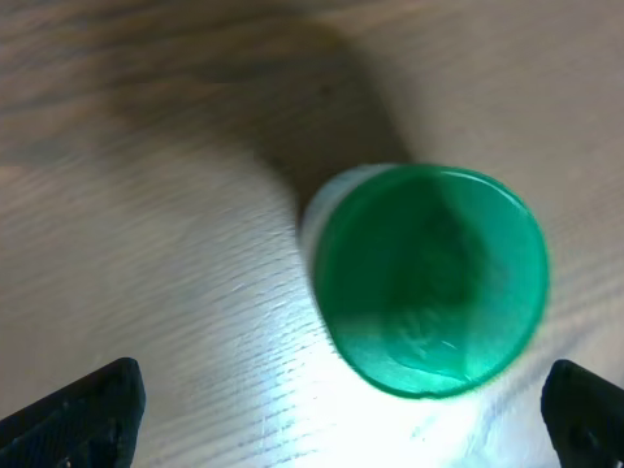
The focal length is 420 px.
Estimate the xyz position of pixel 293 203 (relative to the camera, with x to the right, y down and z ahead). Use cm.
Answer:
(-0.8, -1.3, 18.7)

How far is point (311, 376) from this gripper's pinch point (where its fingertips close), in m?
0.11

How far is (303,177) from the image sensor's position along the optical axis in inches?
7.30

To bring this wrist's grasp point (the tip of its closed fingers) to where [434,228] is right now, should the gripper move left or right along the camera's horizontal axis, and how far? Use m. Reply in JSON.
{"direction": "right", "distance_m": 0.026}

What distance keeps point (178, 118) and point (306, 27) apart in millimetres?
65

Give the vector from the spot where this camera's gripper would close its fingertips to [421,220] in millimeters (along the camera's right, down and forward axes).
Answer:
(22, -37, 10)

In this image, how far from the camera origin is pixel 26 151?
174mm

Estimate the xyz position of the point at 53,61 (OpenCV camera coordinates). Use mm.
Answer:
(-100, -67, 169)

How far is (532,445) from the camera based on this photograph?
21.9 cm

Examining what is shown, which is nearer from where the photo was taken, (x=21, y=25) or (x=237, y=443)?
(x=21, y=25)

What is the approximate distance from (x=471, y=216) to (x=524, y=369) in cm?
14.7

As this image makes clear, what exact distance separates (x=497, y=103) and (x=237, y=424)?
19.2cm

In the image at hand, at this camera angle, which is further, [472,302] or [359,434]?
[359,434]

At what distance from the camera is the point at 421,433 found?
211 millimetres

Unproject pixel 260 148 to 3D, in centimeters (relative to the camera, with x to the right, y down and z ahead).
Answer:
(-2.2, -3.6, 18.2)

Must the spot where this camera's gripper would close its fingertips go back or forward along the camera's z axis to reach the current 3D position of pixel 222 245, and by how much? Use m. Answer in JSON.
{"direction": "forward", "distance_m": 0.092}

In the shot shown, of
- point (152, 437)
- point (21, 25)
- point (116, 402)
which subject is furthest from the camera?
point (152, 437)

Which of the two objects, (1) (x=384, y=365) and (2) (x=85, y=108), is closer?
(1) (x=384, y=365)

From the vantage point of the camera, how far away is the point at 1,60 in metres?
0.17

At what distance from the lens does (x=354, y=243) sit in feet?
0.35

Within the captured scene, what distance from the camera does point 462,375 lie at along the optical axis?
110 mm

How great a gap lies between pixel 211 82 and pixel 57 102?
0.06 meters

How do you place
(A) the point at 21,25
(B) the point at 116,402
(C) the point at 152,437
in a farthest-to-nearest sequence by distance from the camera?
(C) the point at 152,437 → (A) the point at 21,25 → (B) the point at 116,402

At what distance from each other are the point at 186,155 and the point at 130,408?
110 millimetres

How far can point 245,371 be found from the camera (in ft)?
0.65

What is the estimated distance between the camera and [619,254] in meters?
0.20

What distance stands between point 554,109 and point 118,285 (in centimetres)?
21.2
